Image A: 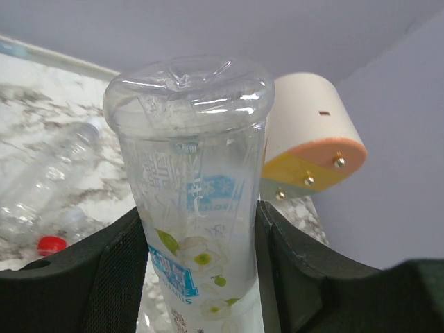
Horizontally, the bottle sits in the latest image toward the left.
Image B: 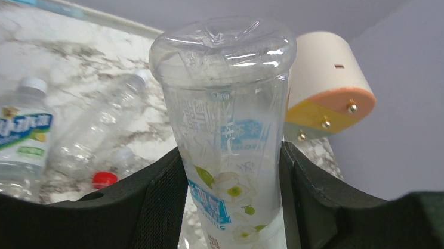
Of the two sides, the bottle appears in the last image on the left.
